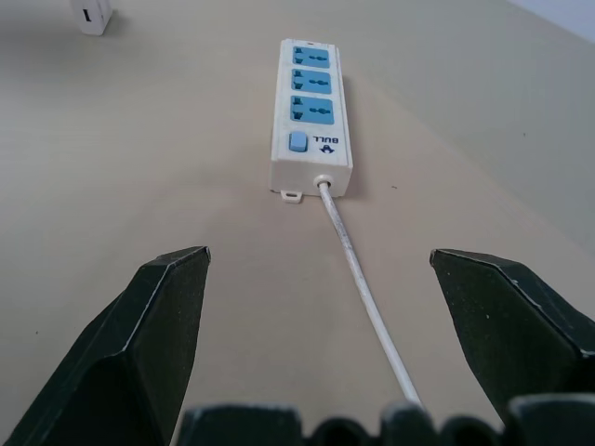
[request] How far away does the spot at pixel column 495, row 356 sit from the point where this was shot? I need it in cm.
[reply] The spot at pixel column 495, row 356 lies at roughly 7.4 centimeters from the camera.
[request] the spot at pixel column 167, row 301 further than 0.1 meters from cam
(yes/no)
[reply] No.
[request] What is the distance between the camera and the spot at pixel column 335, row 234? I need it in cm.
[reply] From the lens, the spot at pixel column 335, row 234 is about 26.4 centimeters away.
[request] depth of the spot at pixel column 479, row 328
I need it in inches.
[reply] From the lens, the spot at pixel column 479, row 328 is about 3.1 inches away.
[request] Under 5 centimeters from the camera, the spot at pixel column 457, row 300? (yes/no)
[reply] No.
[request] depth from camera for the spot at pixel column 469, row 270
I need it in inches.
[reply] The z-distance from the camera to the spot at pixel column 469, row 270 is 3.3 inches.
